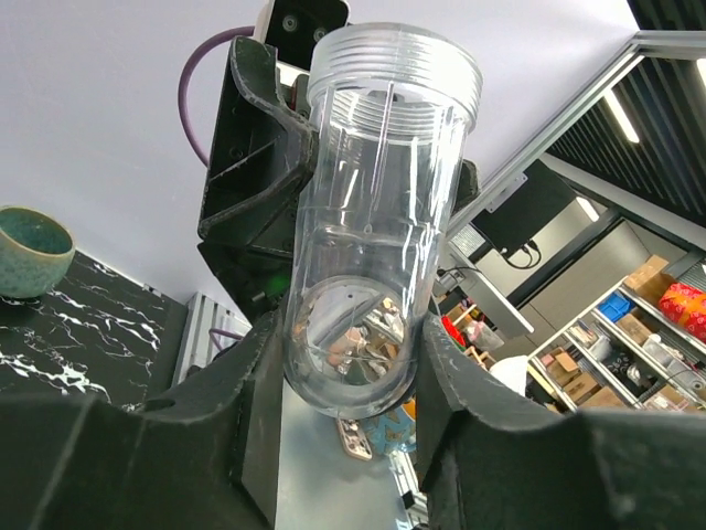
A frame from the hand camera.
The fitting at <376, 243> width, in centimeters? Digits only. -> 4.7
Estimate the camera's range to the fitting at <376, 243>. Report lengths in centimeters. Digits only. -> 12.9
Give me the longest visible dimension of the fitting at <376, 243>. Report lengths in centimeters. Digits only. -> 11.6
